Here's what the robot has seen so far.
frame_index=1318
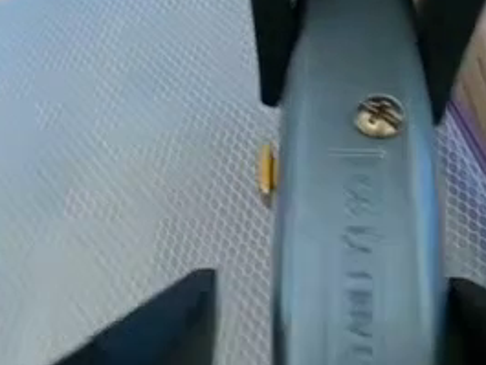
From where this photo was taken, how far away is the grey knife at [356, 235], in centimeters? about 9 cm
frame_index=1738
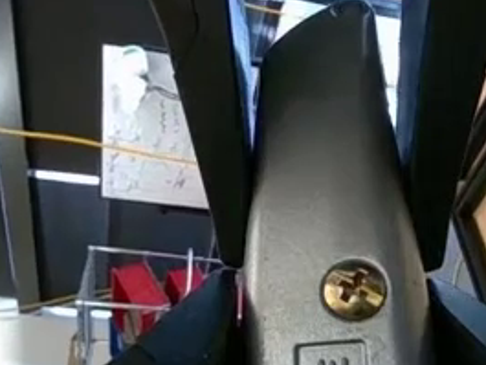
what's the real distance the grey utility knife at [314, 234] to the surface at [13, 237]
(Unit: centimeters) about 422 cm
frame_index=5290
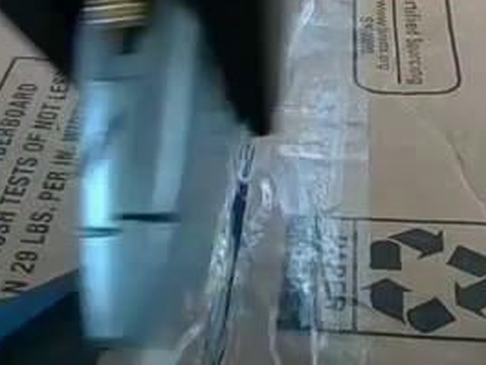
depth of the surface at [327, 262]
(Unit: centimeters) about 12 cm
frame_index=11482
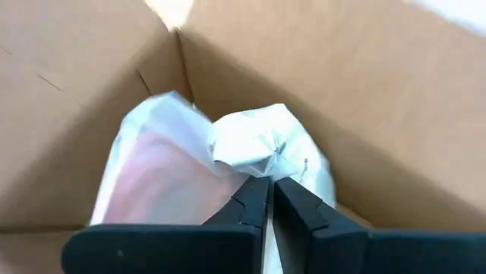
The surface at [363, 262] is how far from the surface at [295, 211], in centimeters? about 3 cm
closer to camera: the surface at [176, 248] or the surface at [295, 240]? the surface at [176, 248]
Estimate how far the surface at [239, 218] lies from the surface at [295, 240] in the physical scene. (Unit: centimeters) about 2 cm
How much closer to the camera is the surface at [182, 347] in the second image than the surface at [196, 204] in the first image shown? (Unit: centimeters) 14 cm
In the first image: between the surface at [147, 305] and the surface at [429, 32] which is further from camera the surface at [429, 32]
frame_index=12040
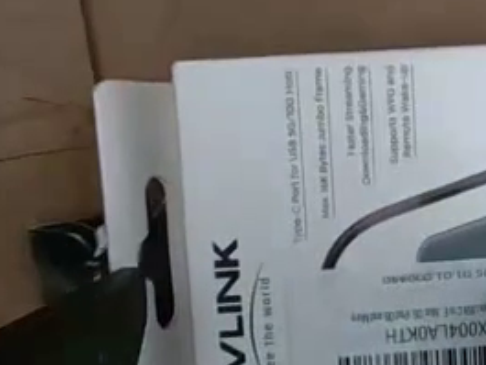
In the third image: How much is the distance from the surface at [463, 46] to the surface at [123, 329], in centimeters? about 13 cm
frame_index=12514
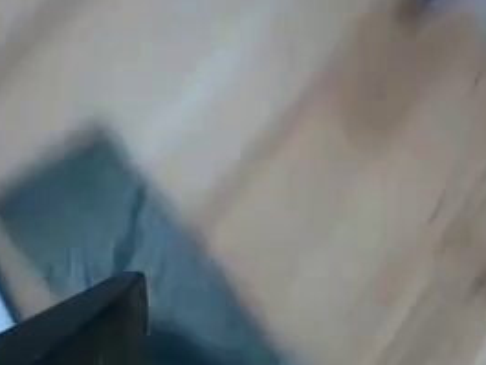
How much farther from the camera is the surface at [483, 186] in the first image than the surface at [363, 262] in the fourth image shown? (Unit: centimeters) 16 cm
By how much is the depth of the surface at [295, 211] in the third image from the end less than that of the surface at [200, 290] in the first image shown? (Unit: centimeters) 3 cm
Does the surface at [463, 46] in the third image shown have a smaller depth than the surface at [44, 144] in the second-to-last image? no
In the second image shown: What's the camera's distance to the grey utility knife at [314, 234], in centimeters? about 9 cm
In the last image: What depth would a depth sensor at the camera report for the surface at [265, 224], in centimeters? about 29 cm
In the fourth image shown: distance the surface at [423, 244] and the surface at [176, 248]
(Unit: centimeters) about 3 cm
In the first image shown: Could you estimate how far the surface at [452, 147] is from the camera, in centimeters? about 21 cm
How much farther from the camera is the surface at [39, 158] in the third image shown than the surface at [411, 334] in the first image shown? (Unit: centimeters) 6 cm
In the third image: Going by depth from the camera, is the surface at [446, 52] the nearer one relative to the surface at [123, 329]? no
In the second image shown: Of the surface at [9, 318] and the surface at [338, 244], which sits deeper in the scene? the surface at [9, 318]
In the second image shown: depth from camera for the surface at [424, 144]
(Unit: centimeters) about 11 cm
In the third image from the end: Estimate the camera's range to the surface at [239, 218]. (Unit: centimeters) about 6 cm
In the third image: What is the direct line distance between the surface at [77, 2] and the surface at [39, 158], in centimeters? about 6 cm
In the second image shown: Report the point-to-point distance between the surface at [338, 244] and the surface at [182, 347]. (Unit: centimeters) about 3 cm
